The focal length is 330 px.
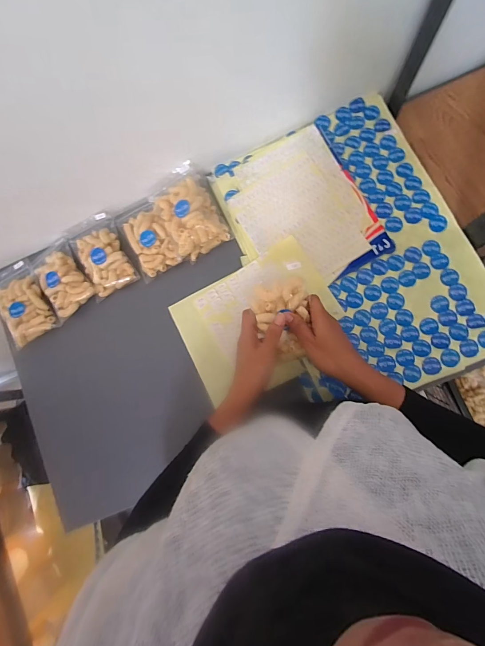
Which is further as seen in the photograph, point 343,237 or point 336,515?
point 343,237

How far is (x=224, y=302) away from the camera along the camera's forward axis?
1.857 ft

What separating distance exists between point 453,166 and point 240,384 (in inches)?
20.94

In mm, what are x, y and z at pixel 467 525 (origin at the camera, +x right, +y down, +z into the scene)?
(150, 135, 219)

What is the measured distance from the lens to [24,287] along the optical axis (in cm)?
58.5

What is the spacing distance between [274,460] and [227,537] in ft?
0.227

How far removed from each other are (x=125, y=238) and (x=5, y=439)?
1.167 meters

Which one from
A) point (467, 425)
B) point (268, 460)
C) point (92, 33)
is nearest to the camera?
point (268, 460)

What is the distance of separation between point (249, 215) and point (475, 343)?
0.414 m

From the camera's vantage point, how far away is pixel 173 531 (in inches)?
10.22

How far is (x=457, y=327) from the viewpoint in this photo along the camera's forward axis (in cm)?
51.6

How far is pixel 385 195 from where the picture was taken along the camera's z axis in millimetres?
550

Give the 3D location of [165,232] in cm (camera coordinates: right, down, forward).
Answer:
(-13.2, -15.6, 56.6)

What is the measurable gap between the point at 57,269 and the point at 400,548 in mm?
612

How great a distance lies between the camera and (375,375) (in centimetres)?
41.8

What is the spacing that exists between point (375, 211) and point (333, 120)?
181 millimetres

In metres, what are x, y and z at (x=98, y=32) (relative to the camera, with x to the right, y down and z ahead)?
(-0.231, -0.467, 0.528)

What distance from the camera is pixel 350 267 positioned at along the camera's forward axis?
54.4cm

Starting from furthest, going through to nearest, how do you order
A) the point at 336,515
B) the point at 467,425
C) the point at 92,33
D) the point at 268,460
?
the point at 92,33, the point at 467,425, the point at 268,460, the point at 336,515

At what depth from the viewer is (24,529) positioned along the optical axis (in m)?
1.188

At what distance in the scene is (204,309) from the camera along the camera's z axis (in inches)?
22.32

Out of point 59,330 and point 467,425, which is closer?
point 467,425
